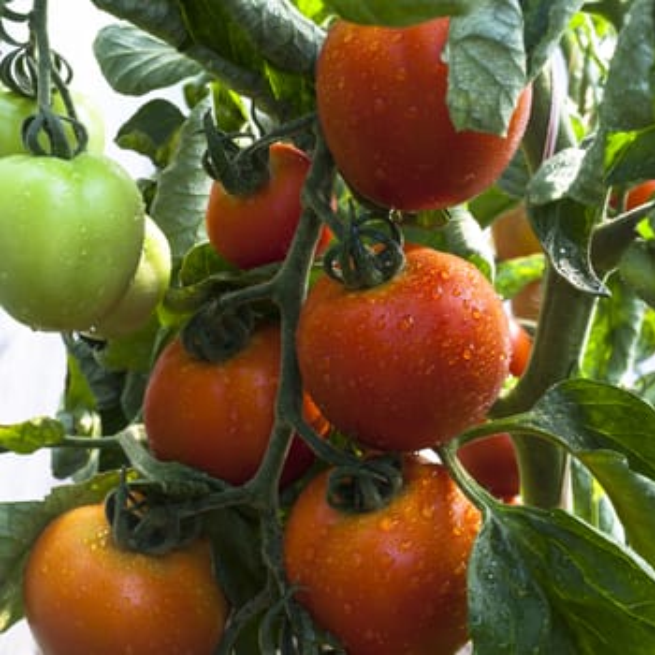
Input: Which one is closer up, the green leaf at (635, 483) or the thick green stalk at (553, 322)?
Output: The green leaf
Input: Tell me the width of the thick green stalk at (553, 322) in the real world. (in mm)
Output: About 18 millimeters
Input: How much is the width of the red tomato at (403, 118)? (in mm)
Output: About 63 millimeters
Input: Estimate the true distance between the thick green stalk at (553, 322) and the green leaf at (635, 483). (in mm)
Output: About 114 millimeters
